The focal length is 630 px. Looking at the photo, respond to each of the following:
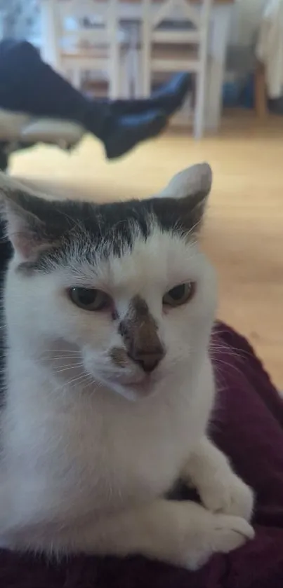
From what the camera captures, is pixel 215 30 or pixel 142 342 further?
pixel 215 30

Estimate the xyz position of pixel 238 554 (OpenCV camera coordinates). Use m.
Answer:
(0.12, 0.31, 0.76)

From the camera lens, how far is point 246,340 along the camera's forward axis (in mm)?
1314

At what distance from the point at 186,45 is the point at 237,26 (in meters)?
0.53

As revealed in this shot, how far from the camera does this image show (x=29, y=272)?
649 millimetres

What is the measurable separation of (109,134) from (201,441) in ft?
4.77

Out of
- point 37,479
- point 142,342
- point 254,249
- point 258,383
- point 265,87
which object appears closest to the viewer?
point 142,342

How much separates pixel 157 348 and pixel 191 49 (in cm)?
307

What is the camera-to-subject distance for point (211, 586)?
75cm

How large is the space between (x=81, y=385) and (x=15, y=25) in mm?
3646

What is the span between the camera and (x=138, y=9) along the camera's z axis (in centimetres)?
304

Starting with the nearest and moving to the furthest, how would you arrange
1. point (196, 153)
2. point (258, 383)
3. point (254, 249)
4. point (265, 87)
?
point (258, 383) < point (254, 249) < point (196, 153) < point (265, 87)

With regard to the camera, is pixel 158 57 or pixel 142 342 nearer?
pixel 142 342

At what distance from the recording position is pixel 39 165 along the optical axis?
112 inches

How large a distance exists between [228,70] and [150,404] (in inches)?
135

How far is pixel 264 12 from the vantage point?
3498 millimetres

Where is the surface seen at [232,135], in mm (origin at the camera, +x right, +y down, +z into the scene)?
(476, -827, 3289)

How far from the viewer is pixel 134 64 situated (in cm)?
332

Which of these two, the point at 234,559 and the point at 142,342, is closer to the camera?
the point at 142,342

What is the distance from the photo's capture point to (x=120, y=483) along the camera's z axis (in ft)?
2.21

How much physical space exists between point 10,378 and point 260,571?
15.1 inches

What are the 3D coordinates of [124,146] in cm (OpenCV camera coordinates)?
(-6, -48, 206)

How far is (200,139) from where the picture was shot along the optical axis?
323 cm
